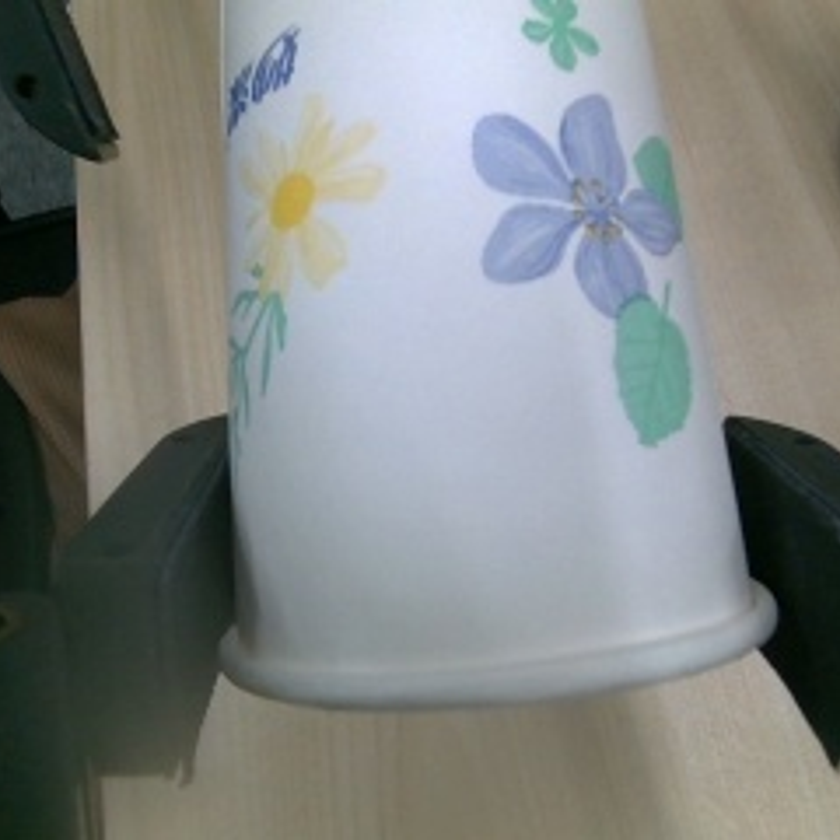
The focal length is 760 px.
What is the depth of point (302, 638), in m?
0.06
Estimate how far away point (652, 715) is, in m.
0.15
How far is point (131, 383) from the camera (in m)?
0.19
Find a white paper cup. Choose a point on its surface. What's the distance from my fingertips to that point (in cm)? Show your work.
Where the fingertips would meet: pixel (478, 463), depth: about 11.2 cm
White paper cup: pixel (495, 551), depth: about 5.9 cm
Ahead = object depth - fingertip depth = 5.9 - 11.2 = -5.3 cm
Right of the fingertips: about -0.3 cm
Down from the fingertips: about 0.4 cm
Total distance = sqrt(ahead^2 + right^2 + down^2) = sqrt((-5.3)^2 + (-0.3)^2 + 0.4^2) = 5.3 cm
